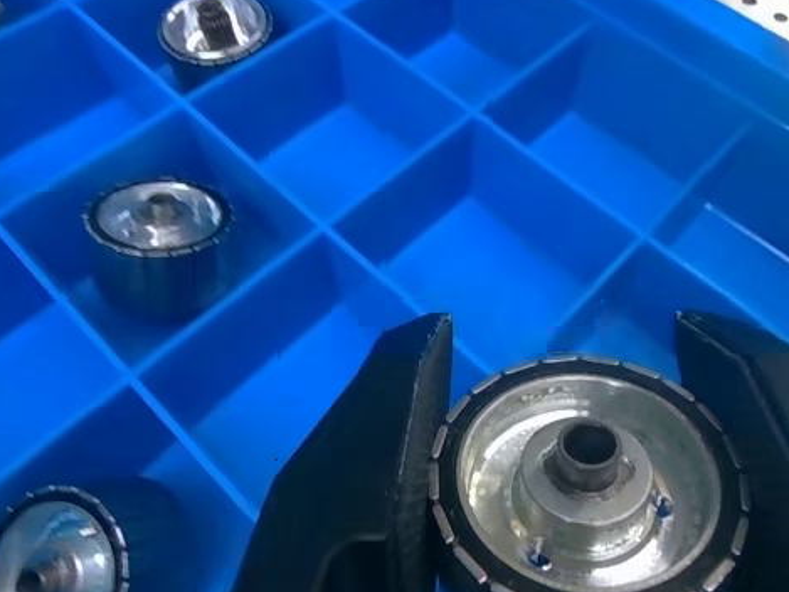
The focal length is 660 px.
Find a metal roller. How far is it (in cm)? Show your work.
Pixel: (586, 480)
Endpoints: (433, 516), (746, 516)
Size in the image = 746 - 433 = 313 px
Physical size ≈ 3.6 cm
Depth = focal length * physical size / size in the image = 660 * 3.6 / 313 = 7.6 cm
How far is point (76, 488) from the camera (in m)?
0.13
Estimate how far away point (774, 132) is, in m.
0.17
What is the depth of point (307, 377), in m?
0.17
